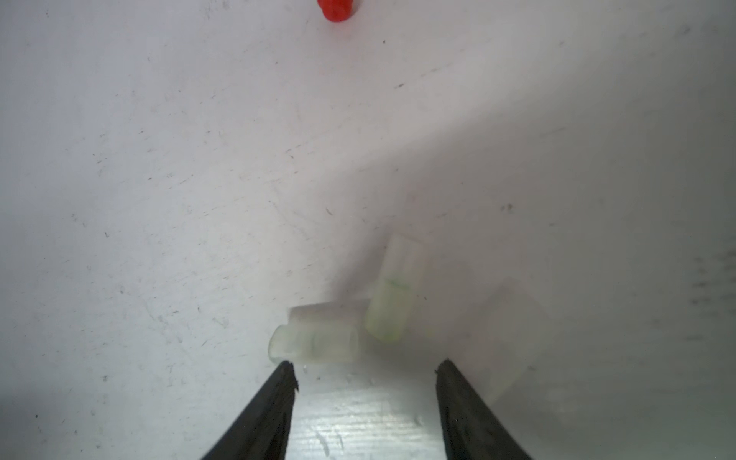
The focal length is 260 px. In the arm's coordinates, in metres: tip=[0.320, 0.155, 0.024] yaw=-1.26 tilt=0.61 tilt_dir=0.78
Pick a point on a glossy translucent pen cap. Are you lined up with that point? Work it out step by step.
Glossy translucent pen cap: at (326, 343)
Spot straight below the gripper: (374, 357)
Offset right in the image ≈ -0.022 m
Offset up in the image ≈ 0.004 m
Image right, in the arm's axes = (cos(yaw), sin(yaw)) = (cos(-1.26), sin(-1.26)) = (0.306, -0.952)
Image up, in the arm's axes = (-sin(yaw), cos(yaw)) = (0.952, 0.306)
Move = offset right × image right + offset up × image up = -0.022 × (0.306, -0.952) + 0.004 × (0.952, 0.306) = (-0.003, 0.022) m
New position = tip + move = (0.320, 0.155) + (-0.003, 0.022) = (0.317, 0.177) m
Distance to move = √((-0.003)² + 0.022²) = 0.022 m
Lined up (within 0.02 m)? 0.022 ≥ 0.02, so no
